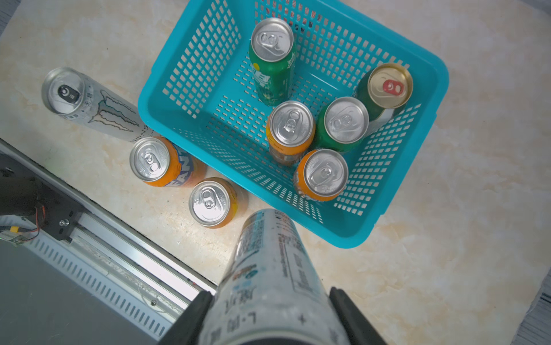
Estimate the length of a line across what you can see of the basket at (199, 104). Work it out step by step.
Physical size ≈ 35.4 cm
Edge pixels: (172, 30), (410, 164)
Size in pixels = sqrt((410 - 172)^2 + (164 - 30)^2) = 273 px
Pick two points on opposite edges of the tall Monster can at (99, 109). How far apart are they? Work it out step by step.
Physical size ≈ 5.2 cm
Edge pixels: (91, 128), (109, 90)
Size in pixels = sqrt((109 - 91)^2 + (128 - 90)^2) = 42 px
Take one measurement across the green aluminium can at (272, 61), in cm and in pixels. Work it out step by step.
Physical size ≈ 6.0 cm
Edge pixels: (252, 66), (296, 56)
Size in pixels = sqrt((296 - 252)^2 + (66 - 56)^2) = 45 px
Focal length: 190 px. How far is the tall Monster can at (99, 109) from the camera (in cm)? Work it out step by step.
Depth = focal length * physical size / size in pixels = 190 * 5.2 / 42 = 23.5 cm
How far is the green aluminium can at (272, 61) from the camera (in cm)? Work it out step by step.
Depth = focal length * physical size / size in pixels = 190 * 6.0 / 45 = 25.3 cm
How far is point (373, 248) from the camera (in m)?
0.340
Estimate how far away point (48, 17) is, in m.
0.392
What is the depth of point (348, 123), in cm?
23.6
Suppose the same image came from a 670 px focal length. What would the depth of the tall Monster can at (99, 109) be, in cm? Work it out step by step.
Depth = focal length * physical size / size in pixels = 670 * 5.2 / 42 = 83.0 cm
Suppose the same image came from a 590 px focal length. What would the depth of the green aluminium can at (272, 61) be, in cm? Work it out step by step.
Depth = focal length * physical size / size in pixels = 590 * 6.0 / 45 = 78.7 cm
